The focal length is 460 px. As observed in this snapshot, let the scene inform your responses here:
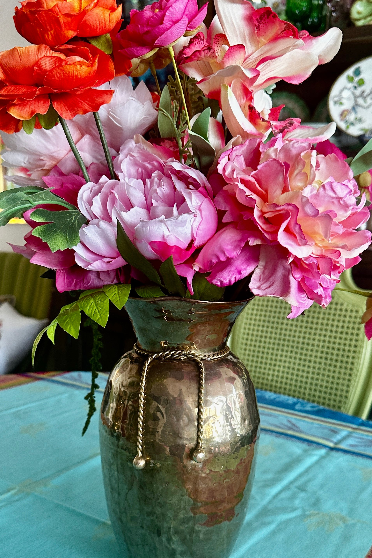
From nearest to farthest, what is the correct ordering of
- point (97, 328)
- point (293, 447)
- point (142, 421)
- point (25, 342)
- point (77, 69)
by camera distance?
point (77, 69)
point (142, 421)
point (97, 328)
point (293, 447)
point (25, 342)

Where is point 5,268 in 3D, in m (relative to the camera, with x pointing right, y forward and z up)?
(-0.86, 2.17, 0.05)

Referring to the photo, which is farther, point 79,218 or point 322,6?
point 322,6

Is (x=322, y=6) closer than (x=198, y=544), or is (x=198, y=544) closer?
(x=198, y=544)

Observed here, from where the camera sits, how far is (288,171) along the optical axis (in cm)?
31

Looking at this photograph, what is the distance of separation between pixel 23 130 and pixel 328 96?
53.2 inches

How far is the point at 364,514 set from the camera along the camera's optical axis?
521 mm

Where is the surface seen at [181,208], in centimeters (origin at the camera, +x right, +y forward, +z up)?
(0, 32, 5)

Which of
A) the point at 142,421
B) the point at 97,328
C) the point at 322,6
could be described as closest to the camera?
the point at 142,421

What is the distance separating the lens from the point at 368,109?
1.45m

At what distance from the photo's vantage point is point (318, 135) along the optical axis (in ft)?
1.15

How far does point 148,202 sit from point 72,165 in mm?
96

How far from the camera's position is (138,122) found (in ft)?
1.24

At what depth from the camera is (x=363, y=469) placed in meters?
0.62

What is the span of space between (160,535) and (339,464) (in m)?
0.36

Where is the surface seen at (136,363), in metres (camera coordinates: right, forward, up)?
(-0.04, 0.40, -0.07)

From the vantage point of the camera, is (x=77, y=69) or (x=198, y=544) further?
(x=198, y=544)

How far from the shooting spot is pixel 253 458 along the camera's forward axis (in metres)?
0.41

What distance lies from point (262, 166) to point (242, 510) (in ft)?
0.99

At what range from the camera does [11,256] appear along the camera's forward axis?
2.17 m

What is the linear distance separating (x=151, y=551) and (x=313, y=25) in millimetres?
1541

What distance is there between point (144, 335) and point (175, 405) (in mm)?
67

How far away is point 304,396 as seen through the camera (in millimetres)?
1051
